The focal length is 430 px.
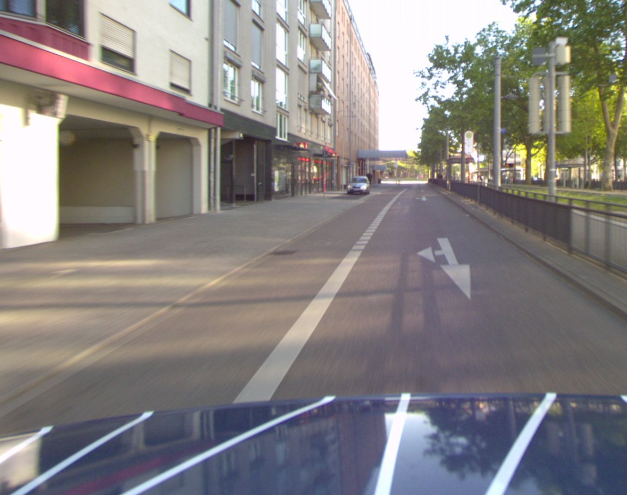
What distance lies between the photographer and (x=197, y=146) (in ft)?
56.8

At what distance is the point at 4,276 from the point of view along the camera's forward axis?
326 inches

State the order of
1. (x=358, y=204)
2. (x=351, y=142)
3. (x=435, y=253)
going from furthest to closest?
(x=351, y=142), (x=358, y=204), (x=435, y=253)

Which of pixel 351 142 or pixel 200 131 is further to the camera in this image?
pixel 351 142

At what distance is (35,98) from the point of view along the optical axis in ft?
32.7

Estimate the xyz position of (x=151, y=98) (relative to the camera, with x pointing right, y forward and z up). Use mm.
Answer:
(-4057, 11930, 3934)

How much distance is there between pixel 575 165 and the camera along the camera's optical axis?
4131 centimetres

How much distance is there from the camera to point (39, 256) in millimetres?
10124

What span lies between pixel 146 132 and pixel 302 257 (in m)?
7.65

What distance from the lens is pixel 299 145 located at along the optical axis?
1220 inches

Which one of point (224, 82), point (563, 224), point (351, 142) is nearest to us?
point (563, 224)

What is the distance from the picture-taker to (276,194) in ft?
86.9

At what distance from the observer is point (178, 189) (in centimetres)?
1808

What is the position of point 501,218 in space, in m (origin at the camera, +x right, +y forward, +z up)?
(5.64, 11.94, 0.81)

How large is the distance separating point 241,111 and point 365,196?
14363 millimetres

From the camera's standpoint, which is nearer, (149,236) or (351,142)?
(149,236)

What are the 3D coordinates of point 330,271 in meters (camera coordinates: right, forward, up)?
(0.40, 7.89, -0.41)

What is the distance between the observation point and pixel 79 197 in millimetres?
19008

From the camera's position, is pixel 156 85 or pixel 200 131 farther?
pixel 200 131

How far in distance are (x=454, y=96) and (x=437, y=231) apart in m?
18.7

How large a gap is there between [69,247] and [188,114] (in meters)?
5.46

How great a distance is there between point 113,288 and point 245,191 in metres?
19.4

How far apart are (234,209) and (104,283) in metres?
12.7
